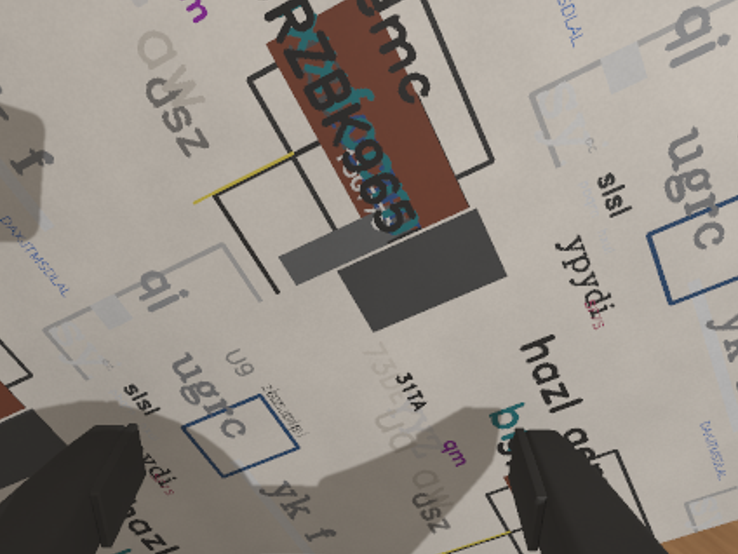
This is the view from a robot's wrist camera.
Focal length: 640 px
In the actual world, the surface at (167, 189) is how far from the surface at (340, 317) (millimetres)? ~50 millimetres.
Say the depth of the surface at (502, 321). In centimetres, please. ~15.8 centimetres.
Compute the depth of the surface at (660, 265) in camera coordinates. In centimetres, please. ~15.0 centimetres.
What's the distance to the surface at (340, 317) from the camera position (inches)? ~6.3 inches.
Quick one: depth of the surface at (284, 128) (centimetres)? ~13.8 centimetres.
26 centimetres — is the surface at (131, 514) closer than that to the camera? Yes.
